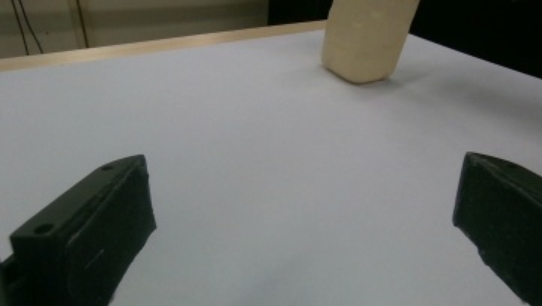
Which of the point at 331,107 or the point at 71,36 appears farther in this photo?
the point at 71,36

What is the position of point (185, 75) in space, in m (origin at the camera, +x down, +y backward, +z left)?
(-0.090, -0.374, 0.099)

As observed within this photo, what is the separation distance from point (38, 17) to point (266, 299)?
1438 millimetres

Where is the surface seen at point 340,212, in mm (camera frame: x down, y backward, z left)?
(42, -231, -49)

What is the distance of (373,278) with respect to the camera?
0.192 m

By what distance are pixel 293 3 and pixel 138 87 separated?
1.148m

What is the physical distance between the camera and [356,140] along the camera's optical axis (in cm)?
30.8

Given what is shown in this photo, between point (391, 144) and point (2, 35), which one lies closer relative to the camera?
point (391, 144)

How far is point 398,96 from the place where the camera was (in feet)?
1.313

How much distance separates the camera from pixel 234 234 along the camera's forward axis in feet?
0.673

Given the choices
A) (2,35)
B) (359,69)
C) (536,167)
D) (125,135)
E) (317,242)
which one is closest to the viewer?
(317,242)

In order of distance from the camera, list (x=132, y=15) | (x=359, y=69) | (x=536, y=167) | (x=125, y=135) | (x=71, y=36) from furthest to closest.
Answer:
(x=132, y=15), (x=71, y=36), (x=359, y=69), (x=536, y=167), (x=125, y=135)

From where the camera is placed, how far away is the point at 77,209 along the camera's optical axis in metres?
0.065

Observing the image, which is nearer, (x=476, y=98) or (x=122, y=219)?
(x=122, y=219)

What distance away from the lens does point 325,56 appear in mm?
429

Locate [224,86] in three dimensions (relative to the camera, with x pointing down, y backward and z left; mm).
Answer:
(-75, -365, 52)

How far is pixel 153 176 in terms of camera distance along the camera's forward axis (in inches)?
9.34

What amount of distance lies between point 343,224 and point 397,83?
0.923 ft

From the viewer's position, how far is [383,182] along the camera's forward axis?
264mm

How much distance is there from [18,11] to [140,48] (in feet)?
3.367

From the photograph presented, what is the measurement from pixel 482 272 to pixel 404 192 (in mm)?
73

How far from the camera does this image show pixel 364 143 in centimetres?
30.6

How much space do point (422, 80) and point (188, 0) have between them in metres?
1.345
